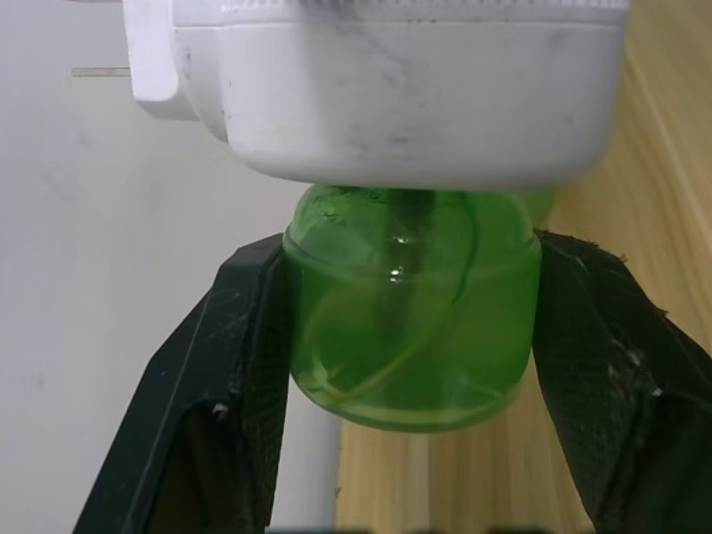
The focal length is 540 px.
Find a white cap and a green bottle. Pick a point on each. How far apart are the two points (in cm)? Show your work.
White cap: at (369, 34), depth ≈ 5.5 cm
Green bottle: at (416, 283), depth ≈ 7.5 cm
Difference across the image ≈ 2.9 cm
Depth difference = 7.5 − 5.5 = 2.0 cm
Distance = √(difference across the image² + depth difference²) = √(2.9² + 2.0²) = 3.5 cm
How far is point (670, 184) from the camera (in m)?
0.249
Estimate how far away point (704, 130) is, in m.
0.253
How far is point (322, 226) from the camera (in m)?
0.081
